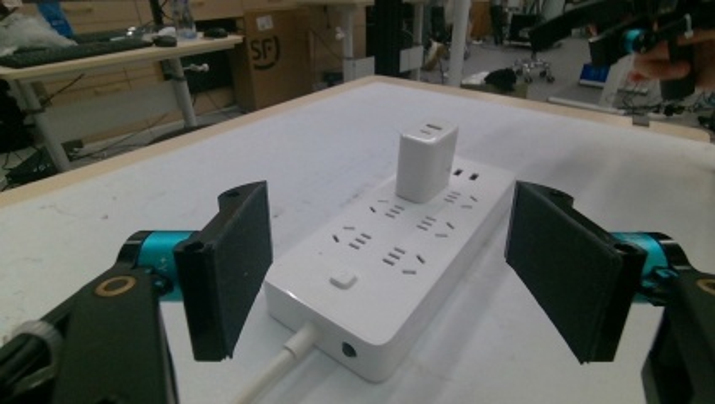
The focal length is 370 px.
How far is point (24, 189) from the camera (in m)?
0.361
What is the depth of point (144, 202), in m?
0.337
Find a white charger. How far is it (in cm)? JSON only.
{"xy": [427, 142], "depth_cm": 24.6}
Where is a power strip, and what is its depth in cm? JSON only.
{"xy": [366, 278], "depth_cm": 20.6}
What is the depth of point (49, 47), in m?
1.299
